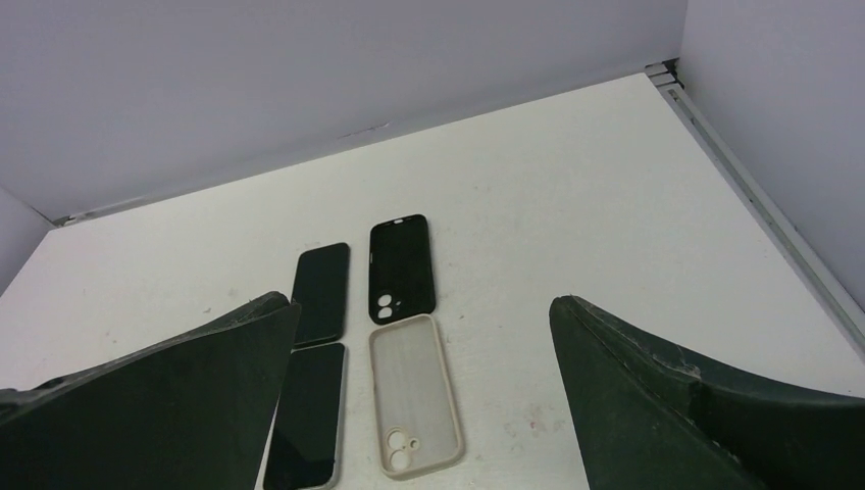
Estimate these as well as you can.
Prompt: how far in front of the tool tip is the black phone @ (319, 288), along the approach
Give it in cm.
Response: About 22.6 cm.

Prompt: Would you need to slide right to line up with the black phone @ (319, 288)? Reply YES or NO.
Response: NO.

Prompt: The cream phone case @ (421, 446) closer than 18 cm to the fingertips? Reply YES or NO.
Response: NO.

